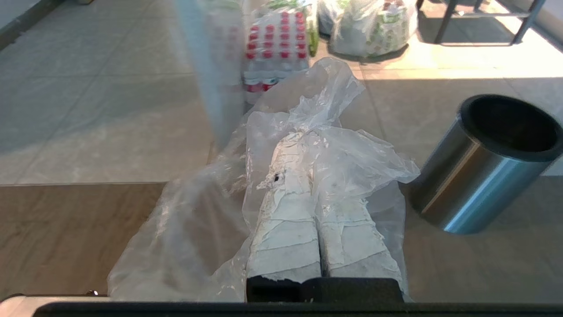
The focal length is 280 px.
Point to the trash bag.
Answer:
(352, 153)

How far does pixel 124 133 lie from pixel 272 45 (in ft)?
2.08

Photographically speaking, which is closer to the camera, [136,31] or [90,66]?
[90,66]

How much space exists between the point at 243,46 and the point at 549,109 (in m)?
1.22

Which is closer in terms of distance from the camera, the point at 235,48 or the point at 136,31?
the point at 235,48

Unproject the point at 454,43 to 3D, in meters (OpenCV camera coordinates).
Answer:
(0.882, -0.595, 1.438)

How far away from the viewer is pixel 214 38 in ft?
2.07

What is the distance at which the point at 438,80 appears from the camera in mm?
1232

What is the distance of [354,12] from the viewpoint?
1.26 meters

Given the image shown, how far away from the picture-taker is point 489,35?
4.907 ft

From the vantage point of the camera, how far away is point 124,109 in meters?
1.13

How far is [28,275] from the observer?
2.336 feet

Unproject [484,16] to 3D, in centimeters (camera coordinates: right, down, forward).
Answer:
(102.5, -72.4, 141.4)

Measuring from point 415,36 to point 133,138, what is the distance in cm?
145.1

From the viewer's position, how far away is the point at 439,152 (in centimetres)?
71.0

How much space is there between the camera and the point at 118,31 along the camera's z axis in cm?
158.8

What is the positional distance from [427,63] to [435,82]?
0.15m
